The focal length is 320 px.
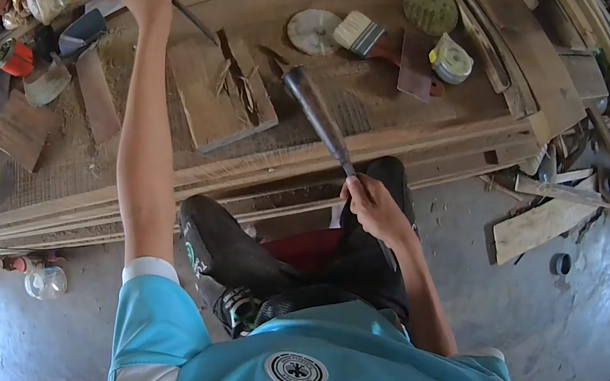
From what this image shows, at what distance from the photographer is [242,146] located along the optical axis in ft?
1.37

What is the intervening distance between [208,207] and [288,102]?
26.1cm

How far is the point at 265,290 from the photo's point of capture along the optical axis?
50.3cm

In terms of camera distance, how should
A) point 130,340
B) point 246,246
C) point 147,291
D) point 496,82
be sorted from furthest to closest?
point 246,246 > point 496,82 > point 147,291 > point 130,340

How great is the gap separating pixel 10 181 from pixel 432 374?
2.413ft

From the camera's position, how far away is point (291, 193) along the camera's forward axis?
776mm

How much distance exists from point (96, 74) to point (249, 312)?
49.5cm

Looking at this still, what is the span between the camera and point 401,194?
545 mm

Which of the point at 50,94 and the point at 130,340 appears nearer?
the point at 130,340

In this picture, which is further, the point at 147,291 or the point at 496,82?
the point at 496,82

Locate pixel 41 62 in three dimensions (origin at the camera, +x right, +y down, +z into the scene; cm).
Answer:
(-55.0, -28.3, 45.4)

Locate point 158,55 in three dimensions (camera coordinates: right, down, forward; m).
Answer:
(-0.149, -0.144, 0.283)

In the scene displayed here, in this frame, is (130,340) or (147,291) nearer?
(130,340)

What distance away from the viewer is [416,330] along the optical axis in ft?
1.18

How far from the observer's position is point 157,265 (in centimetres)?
23.0

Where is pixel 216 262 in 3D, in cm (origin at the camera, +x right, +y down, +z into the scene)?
(-14.7, 12.4, 51.0)

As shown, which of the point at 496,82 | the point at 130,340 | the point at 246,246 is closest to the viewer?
the point at 130,340

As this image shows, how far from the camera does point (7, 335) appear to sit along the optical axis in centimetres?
95.3

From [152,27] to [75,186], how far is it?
0.31m

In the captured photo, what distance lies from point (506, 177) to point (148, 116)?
1232mm

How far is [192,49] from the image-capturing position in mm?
405

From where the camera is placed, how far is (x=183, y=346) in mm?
211

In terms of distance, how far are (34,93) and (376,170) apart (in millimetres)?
690
